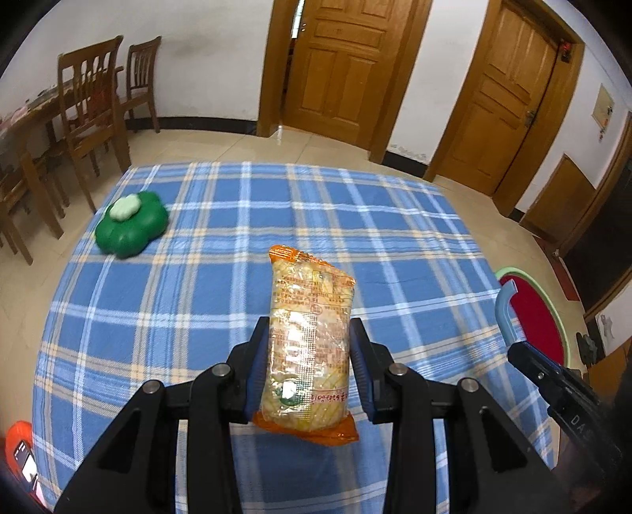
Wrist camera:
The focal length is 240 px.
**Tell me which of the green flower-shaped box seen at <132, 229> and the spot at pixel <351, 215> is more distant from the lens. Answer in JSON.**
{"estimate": "spot at pixel <351, 215>"}

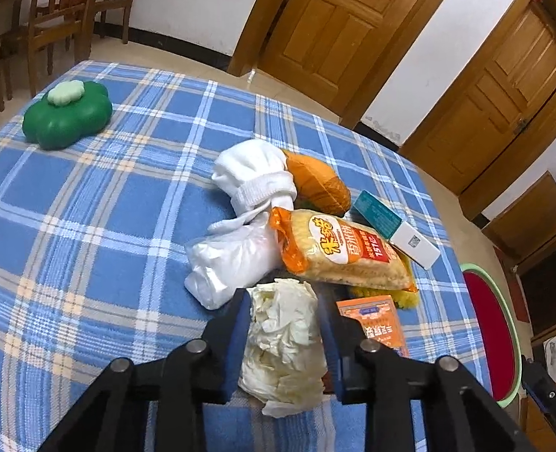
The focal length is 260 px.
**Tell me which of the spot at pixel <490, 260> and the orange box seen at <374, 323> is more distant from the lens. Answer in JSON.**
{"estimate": "spot at pixel <490, 260>"}

